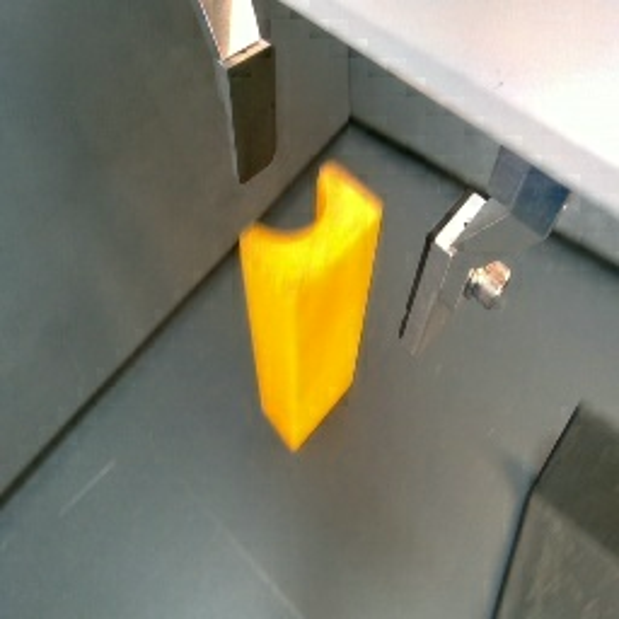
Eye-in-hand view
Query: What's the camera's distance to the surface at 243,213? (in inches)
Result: 10.5 in
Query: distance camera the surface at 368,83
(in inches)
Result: 12.6 in
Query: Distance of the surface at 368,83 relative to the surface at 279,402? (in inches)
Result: 9.3 in
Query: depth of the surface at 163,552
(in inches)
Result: 7.1 in
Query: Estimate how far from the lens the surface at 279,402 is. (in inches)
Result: 7.2 in
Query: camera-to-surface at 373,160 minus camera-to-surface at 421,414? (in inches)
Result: 4.1 in
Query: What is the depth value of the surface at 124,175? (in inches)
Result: 8.6 in
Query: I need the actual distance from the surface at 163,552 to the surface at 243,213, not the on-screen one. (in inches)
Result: 6.5 in
